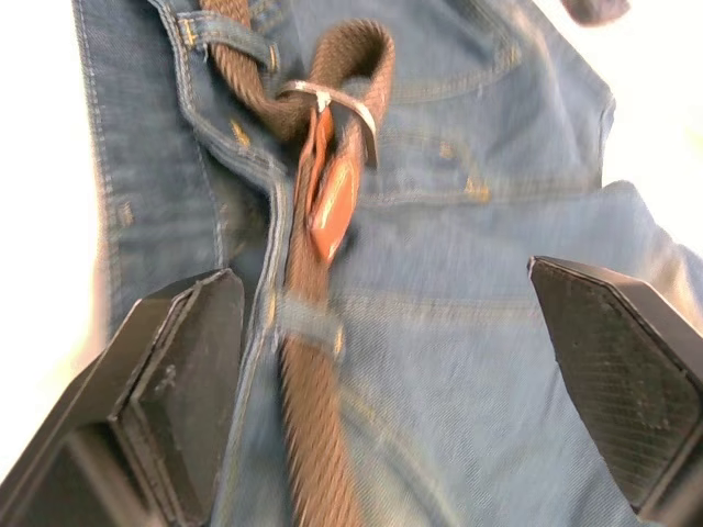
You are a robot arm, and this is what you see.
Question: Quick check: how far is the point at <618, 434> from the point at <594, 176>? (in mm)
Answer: 268 mm

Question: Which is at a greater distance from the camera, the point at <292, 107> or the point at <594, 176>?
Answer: the point at <594, 176>

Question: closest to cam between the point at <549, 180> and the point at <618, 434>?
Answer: the point at <618, 434>

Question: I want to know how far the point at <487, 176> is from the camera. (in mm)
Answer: 276 mm

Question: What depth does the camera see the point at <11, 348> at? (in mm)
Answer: 134 mm

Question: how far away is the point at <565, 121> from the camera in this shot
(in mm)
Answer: 294 mm

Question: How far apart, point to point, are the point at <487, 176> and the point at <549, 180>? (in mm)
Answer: 42 mm

